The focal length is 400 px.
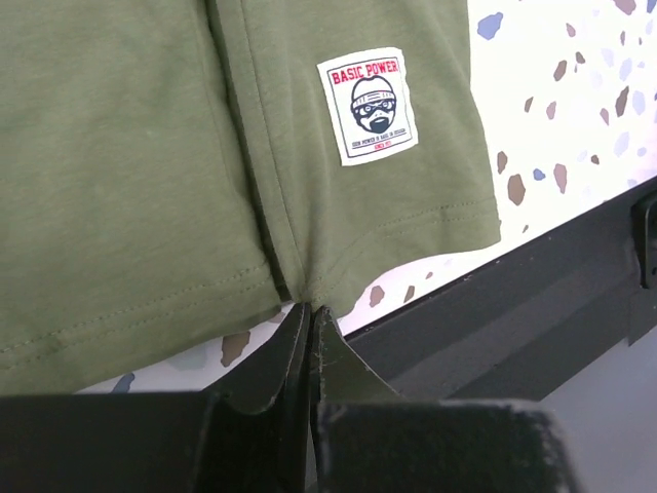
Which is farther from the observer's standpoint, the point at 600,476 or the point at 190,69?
the point at 600,476

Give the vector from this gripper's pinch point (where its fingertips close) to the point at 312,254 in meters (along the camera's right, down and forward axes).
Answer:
(-0.001, -0.023, 0.012)

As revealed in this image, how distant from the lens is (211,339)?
0.164 meters

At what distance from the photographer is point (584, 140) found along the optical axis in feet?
0.827

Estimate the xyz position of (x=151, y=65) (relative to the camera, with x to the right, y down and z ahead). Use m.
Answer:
(-0.061, -0.062, 0.133)

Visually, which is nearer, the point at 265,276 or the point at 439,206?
the point at 265,276

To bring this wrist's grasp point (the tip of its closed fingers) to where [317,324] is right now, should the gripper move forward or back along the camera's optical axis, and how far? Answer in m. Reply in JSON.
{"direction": "back", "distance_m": 0.026}

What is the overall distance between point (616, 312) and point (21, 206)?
36.0 cm

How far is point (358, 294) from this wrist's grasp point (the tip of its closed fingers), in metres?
0.041

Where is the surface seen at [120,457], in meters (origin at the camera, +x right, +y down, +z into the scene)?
(-0.016, 0.016, 0.030)

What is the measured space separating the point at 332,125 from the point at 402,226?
0.056 metres

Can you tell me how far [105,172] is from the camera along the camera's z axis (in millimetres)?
133

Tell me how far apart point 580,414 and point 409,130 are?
0.264 meters

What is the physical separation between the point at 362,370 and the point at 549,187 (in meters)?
0.211

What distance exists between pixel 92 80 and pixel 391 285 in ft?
0.486

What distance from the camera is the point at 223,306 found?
0.152 metres

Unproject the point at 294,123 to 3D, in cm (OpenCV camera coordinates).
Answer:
(-1.6, -4.8, 15.2)

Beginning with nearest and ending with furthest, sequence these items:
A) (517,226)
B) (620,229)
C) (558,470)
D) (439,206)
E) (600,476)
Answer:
(558,470) < (439,206) < (517,226) < (620,229) < (600,476)

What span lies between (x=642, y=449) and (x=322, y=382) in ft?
1.395

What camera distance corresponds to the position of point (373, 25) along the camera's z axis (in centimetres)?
16.5

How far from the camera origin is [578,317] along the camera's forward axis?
276mm

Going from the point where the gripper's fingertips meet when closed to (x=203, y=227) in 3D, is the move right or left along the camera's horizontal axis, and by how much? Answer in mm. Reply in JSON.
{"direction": "left", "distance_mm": 40}

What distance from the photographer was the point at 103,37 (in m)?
0.126

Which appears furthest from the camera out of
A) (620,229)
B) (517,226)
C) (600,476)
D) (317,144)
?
(600,476)

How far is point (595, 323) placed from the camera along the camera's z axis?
286 mm

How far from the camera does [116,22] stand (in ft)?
0.416

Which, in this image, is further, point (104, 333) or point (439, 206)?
point (439, 206)
